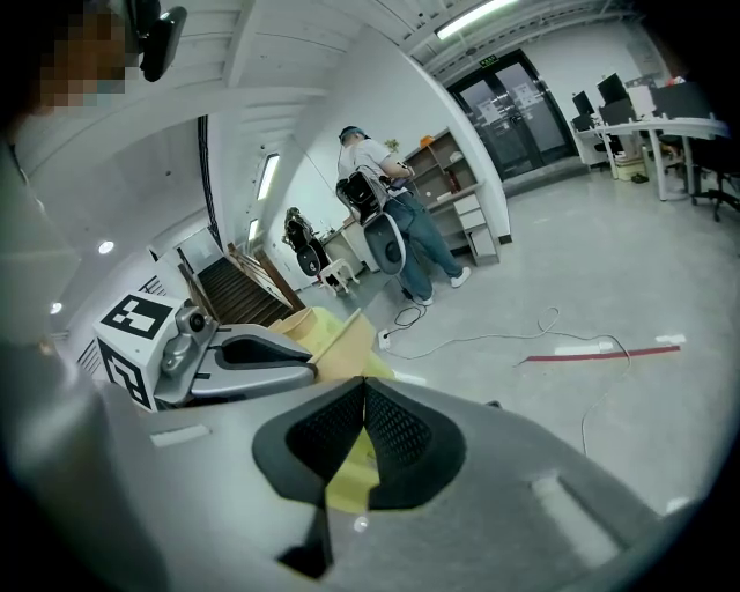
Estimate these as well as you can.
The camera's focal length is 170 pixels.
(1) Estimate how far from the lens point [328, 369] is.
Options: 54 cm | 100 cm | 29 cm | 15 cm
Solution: 15 cm
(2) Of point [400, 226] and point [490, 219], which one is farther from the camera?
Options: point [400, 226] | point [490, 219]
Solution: point [490, 219]
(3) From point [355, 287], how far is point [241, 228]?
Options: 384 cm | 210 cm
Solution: 384 cm
